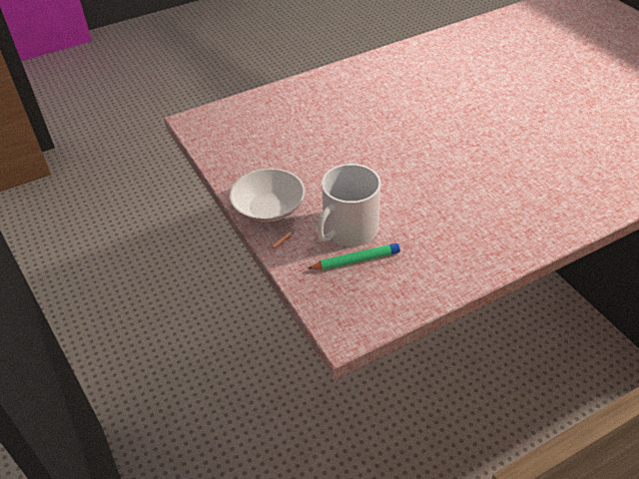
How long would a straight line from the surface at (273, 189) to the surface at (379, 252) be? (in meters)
0.235 meters
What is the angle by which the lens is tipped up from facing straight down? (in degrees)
44 deg
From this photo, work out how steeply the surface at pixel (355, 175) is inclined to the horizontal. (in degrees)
90 deg
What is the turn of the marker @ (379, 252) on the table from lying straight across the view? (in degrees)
16 deg
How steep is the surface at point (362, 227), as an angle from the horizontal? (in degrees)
90 deg
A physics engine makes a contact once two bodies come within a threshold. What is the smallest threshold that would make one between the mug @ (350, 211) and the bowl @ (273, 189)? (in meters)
0.038 meters
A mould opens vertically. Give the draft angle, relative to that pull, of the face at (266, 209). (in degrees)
90 deg
